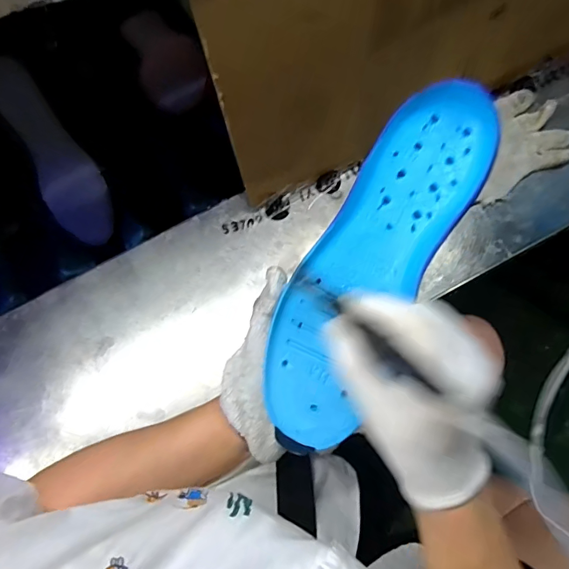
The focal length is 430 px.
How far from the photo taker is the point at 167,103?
0.53 meters

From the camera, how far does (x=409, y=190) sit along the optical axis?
0.33 m

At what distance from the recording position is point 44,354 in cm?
55.0

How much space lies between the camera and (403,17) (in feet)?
1.27

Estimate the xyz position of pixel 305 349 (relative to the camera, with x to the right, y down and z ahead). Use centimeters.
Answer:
(1.7, 5.2, 34.3)

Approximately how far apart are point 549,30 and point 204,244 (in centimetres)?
49.2

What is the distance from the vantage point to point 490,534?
27.0 cm

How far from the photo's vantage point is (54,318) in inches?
22.28

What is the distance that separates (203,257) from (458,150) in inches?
13.64

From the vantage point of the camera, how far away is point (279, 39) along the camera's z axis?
35.8cm

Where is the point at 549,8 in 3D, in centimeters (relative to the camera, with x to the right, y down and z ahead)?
(29.1, -30.2, 47.1)

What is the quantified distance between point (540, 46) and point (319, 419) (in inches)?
20.80

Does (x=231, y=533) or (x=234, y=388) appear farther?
(x=234, y=388)

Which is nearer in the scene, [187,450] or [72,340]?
[187,450]

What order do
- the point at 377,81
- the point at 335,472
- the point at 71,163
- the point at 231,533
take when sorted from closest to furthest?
the point at 231,533
the point at 335,472
the point at 377,81
the point at 71,163

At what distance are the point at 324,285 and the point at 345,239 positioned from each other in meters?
0.04

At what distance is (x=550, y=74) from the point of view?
588 millimetres

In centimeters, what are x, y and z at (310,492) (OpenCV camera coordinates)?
(2.3, 18.2, 37.5)

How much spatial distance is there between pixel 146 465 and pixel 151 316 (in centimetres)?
24.0

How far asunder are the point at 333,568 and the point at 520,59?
0.59m

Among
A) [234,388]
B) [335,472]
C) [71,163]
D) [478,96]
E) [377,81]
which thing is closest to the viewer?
[478,96]

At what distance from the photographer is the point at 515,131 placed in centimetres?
55.2

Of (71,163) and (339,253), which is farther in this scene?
(71,163)
